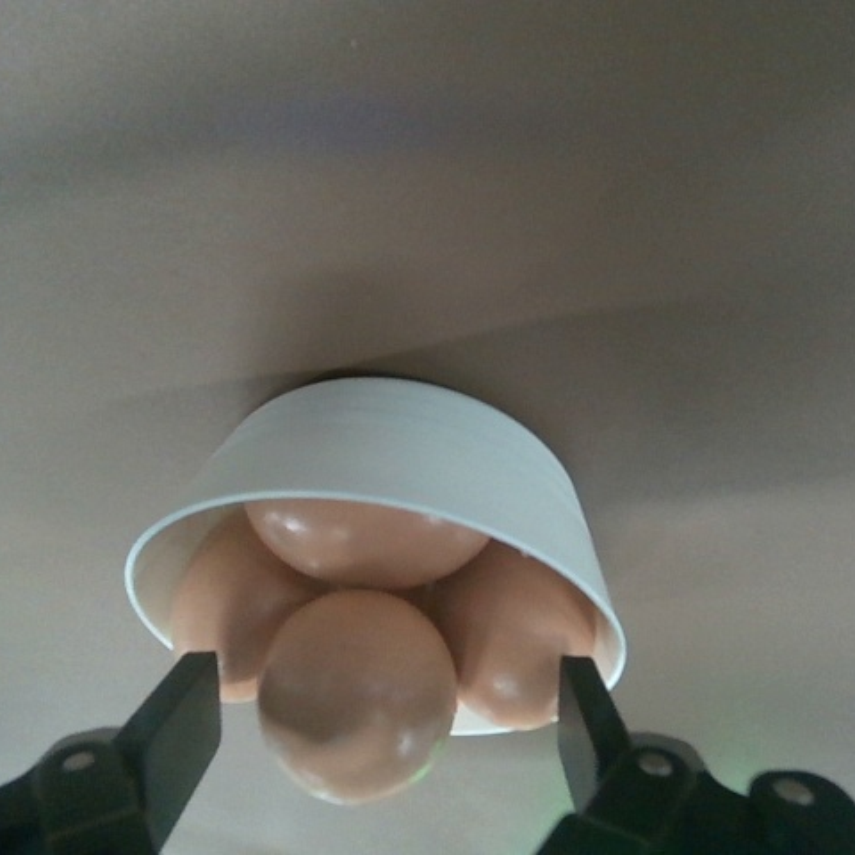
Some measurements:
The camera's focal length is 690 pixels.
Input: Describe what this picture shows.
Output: A white bowl holding brown eggs, or things that look like eggs, sits on a plain greyish-brown surface, with two dark gripper fingers reaching in from the bottom of the view.
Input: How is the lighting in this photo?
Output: Rather dim, with soft shadows
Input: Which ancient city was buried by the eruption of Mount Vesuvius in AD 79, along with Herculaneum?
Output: Pompeii
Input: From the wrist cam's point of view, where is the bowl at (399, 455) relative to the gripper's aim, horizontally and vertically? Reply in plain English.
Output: Shift it 0.3 centimetres to the right and 5.9 centimetres up.
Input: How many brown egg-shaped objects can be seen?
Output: There are four of them.
